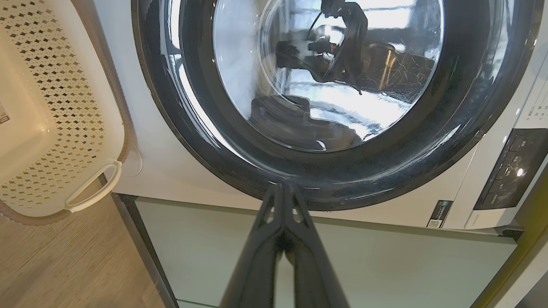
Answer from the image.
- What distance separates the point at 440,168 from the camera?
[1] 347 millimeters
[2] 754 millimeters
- [1] 347 millimeters
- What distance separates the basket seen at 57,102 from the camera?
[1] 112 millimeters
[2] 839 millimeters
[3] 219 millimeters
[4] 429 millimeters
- [4] 429 millimeters
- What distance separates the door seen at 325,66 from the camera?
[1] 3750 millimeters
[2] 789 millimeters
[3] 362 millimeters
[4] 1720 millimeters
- [3] 362 millimeters
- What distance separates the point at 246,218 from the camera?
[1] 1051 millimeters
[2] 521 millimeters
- [2] 521 millimeters
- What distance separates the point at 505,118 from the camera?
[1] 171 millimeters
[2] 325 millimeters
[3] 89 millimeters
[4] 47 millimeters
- [2] 325 millimeters
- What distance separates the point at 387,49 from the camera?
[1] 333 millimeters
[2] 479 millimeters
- [1] 333 millimeters
